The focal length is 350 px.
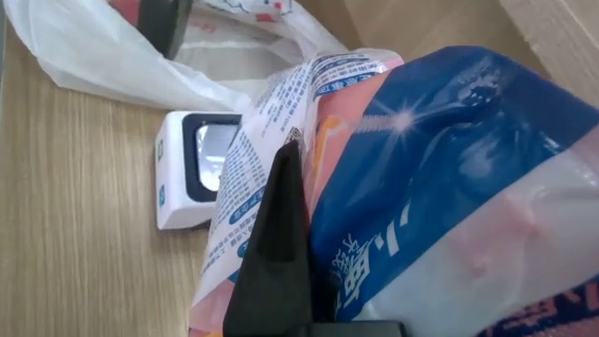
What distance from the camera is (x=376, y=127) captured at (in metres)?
0.069

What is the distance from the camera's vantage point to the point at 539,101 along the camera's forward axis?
0.165 feet

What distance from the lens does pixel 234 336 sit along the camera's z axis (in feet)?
0.210

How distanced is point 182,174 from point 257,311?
0.728ft

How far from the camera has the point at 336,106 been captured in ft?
0.272

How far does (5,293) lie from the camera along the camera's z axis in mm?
227

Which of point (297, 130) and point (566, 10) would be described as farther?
point (566, 10)

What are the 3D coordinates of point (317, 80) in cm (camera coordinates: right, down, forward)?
(0.5, -2.5, 9.9)

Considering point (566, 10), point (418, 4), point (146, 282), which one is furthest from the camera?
point (418, 4)

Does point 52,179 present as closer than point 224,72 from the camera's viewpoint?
Yes

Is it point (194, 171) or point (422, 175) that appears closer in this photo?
point (422, 175)

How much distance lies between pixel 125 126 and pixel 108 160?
4.0 centimetres

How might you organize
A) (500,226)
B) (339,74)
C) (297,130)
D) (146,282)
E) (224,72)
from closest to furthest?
(500,226) < (339,74) < (297,130) < (146,282) < (224,72)

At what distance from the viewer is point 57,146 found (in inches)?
11.30

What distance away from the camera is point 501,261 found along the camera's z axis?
0.050 m

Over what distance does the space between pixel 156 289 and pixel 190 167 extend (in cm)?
10.3

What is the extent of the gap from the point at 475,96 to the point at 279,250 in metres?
0.051

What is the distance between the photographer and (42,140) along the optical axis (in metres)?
0.283

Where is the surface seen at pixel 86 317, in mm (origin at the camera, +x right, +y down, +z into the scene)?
(-156, 109, 243)

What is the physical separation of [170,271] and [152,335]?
0.164 ft

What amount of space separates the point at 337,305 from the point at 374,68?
0.198 ft

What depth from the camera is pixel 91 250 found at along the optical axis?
26.4 centimetres

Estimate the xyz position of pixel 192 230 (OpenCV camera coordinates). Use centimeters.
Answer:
(-9.8, 5.6, 31.0)
